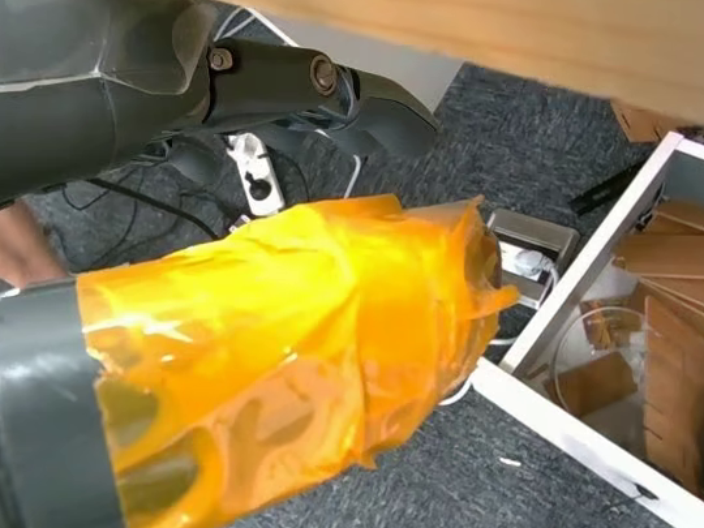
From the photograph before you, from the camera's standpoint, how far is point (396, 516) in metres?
0.717

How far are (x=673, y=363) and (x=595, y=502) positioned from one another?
7.28 inches

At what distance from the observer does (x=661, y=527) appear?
25.13 inches

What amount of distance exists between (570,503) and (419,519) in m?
0.176

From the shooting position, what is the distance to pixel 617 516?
0.652 m

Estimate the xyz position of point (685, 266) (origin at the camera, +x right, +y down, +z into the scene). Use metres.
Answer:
(0.357, 0.003, 0.650)

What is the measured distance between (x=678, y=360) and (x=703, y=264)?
0.373 feet

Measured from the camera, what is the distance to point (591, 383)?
0.690 metres

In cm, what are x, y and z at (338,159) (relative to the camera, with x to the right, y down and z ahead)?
(-2.6, -17.2, 94.2)

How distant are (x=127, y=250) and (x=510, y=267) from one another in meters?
0.677

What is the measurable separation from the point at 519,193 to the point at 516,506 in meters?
0.412

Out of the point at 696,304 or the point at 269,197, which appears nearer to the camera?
the point at 696,304

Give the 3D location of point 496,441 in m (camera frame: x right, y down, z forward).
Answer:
(0.176, 0.220, 0.715)

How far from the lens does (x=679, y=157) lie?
0.668 metres

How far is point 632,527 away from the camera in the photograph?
64.5cm

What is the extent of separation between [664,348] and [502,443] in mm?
216

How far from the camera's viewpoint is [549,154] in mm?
829

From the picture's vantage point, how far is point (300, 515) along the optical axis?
0.755 m

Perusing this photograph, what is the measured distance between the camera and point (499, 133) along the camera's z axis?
866mm
